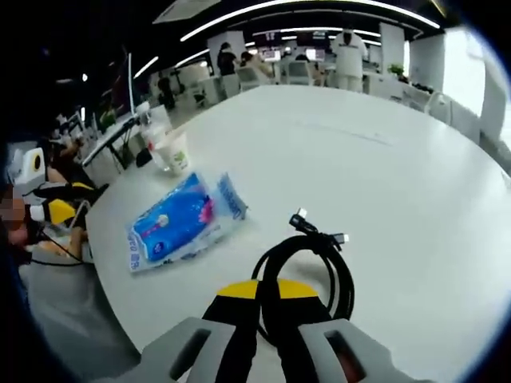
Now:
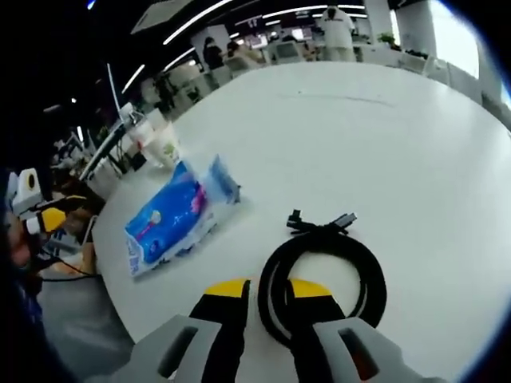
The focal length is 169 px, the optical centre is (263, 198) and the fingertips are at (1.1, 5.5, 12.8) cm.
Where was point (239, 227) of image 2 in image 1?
[243, 241]
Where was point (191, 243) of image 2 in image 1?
[197, 249]
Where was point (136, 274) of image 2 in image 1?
[136, 269]
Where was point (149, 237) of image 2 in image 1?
[155, 238]
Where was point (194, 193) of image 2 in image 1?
[202, 204]
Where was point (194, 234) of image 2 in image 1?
[200, 242]
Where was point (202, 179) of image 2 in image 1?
[212, 193]
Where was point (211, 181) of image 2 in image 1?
[219, 196]
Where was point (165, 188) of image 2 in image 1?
[175, 195]
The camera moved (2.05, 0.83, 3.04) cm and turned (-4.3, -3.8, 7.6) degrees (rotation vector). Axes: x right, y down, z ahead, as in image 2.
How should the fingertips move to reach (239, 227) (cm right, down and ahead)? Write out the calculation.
Match in image 1: (243, 241)
Lens distortion: small
Without the rotation = (243, 241) rotated by (4.3, 3.8, -7.6) degrees = (259, 229)
Shift in x = 259 - 239 = 20 px
Pixels from centre = 259 - 263 = -4 px
Depth = (focal length · move right - pixels from centre · move ahead) / shift = (169 · 2.05 - (-4) · 3.04) / 20 = (346.45 - (-12.16)) / 20 = 358.61 / 20 = 17.9 cm
Right of the camera = (x - centre x) · depth / focal length = (239 - 263) · 17.9 / 169 = -2.5 cm
Down from the camera = (y - centre y) · depth / focal length = (227 - 198) · 17.9 / 169 = 3.1 cm
Offset = (right, down, depth) - fingertips = (-2.5, 3.1, 17.9) - (1.1, 5.5, 12.8) = (-3.6, -2.4, 5.1) cm
Between the fingers? no
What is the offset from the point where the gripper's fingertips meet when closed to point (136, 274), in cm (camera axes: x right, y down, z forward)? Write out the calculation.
Match in image 1: (136, 269)
Lens distortion: too large to triangulate
Estimated depth ≈ 16.7 cm
Right of the camera ≈ -17.7 cm
Down from the camera ≈ 10.4 cm
Offset = (right, down, depth) - fingertips = (-17.7, 10.4, 16.7) - (1.1, 5.5, 12.8) = (-18.8, 4.9, 3.9) cm
Between the fingers? no
